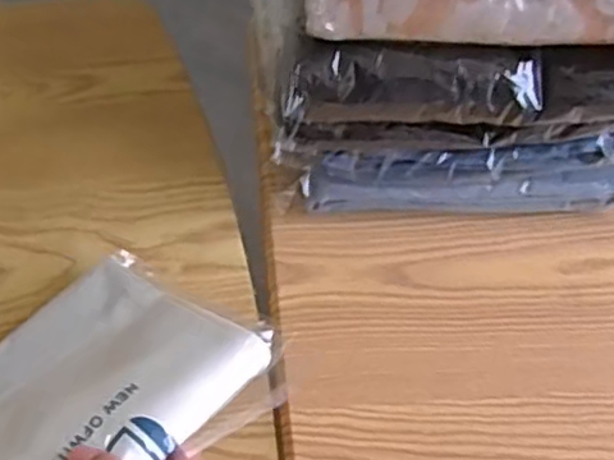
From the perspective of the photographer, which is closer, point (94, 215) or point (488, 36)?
point (488, 36)

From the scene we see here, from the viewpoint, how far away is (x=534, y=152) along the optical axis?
0.565 metres

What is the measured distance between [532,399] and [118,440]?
27.4 centimetres

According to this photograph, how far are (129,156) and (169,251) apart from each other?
104mm

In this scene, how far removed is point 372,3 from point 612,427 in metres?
0.307

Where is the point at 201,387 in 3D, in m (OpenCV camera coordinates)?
(-0.057, 0.086, 0.405)

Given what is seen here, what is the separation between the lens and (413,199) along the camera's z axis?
0.589 m

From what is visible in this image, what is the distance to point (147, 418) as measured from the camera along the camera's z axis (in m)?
0.389

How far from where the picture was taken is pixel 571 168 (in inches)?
22.66

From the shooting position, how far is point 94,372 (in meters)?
0.424

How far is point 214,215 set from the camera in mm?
596

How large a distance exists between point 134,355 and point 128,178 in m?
0.228

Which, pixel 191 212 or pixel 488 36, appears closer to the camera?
pixel 488 36

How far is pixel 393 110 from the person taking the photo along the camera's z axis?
0.511 metres

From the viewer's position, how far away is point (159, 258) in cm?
56.7

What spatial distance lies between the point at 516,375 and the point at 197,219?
10.31 inches

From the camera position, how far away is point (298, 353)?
51.5cm

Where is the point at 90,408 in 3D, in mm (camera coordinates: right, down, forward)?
(-115, 95, 398)

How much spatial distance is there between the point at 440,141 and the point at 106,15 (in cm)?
34.9

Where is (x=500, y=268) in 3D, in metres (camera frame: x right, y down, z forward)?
(0.143, 0.031, 0.571)
